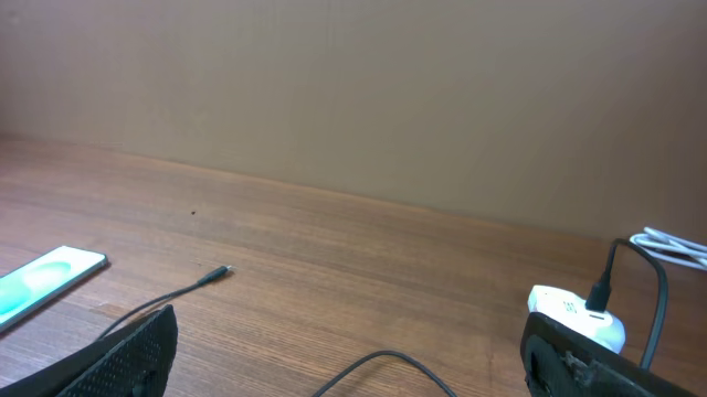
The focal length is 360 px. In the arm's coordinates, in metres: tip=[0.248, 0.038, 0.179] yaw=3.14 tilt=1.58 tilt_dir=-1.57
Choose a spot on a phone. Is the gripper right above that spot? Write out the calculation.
Phone: at (46, 283)
Where the gripper would land: below the picture
Offset right in the picture ≈ -0.299 m
Offset up in the picture ≈ 0.226 m
Picture right, in the arm's axes = (cos(yaw), sin(yaw)) = (cos(3.14), sin(3.14)) = (-1.000, 0.002)
Picture up, in the arm's axes = (-sin(yaw), cos(yaw)) = (-0.002, -1.000)
Move = offset right * picture right + offset up * picture up = -0.299 * (-1.000, 0.002) + 0.226 * (-0.002, -1.000) = (0.299, -0.227) m
Target = tip + move = (0.248, 0.038) + (0.299, -0.227) = (0.547, -0.189) m
Distance to move = sqrt(0.299^2 + (-0.227)^2) = 0.375 m
Lined up (within 0.02 m)? 0.375 >= 0.02, so no
